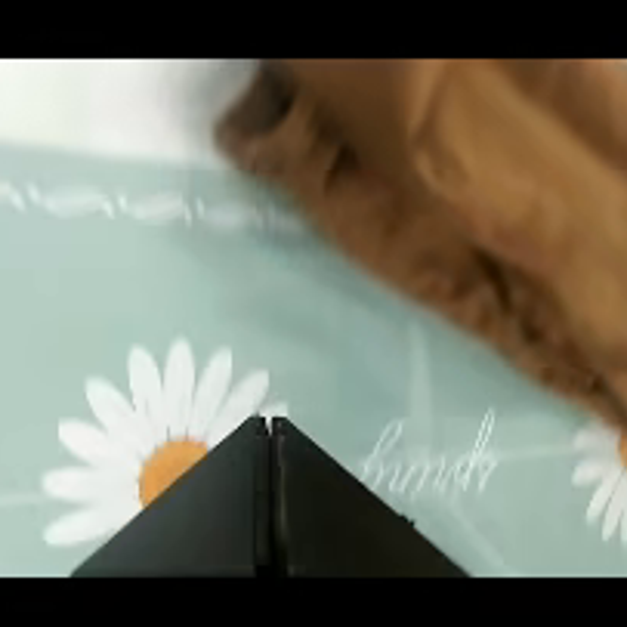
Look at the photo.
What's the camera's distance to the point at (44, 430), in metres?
~0.294 m
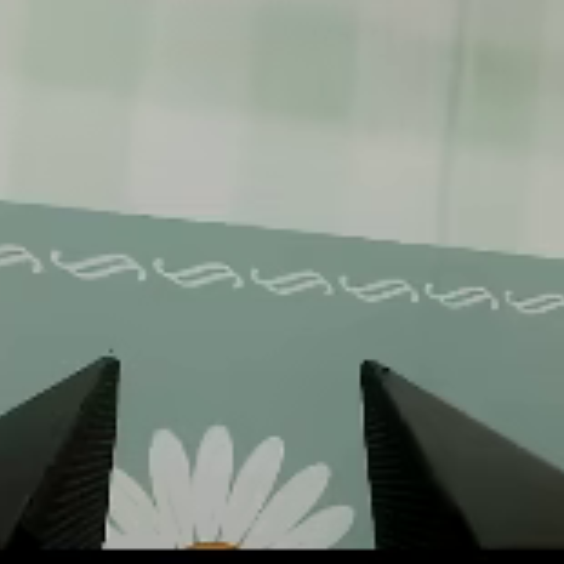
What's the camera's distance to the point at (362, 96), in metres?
~0.319 m
